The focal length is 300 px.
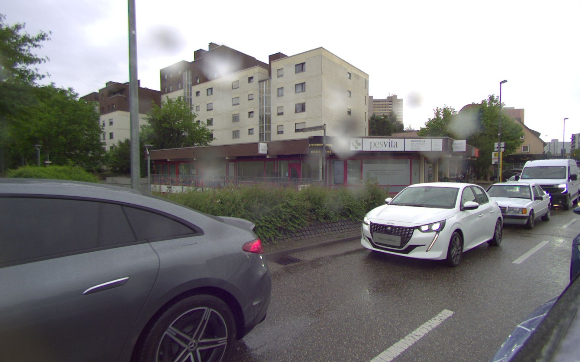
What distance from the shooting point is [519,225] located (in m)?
9.40

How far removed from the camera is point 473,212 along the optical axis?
572 centimetres

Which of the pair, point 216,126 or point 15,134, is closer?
point 15,134

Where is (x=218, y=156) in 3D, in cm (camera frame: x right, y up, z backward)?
(-679, 207, -3008)

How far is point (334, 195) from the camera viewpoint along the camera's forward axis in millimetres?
8299

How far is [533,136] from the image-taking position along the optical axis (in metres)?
64.2

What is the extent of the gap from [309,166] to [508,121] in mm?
33238

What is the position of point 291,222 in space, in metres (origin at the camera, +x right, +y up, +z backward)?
(0.13, -0.98, -6.83)

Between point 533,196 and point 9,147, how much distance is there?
6579cm

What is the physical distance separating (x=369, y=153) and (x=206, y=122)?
135 ft

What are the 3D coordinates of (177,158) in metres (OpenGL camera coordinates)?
(-12.74, 2.16, -35.07)

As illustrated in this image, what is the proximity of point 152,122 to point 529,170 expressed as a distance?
39.1 m

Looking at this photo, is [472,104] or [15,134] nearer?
[15,134]

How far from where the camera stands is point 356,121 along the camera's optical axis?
4867 cm

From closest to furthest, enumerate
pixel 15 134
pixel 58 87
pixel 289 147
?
pixel 58 87
pixel 289 147
pixel 15 134

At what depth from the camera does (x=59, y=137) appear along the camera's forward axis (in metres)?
33.9

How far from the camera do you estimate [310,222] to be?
7.42 meters

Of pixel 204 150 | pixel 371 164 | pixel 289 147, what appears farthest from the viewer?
pixel 204 150

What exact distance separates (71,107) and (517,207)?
4314 cm

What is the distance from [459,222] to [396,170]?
17.5 metres

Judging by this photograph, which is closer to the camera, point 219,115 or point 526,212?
point 526,212

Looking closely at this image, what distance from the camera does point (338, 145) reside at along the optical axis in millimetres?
20481

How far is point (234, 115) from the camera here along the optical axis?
168ft
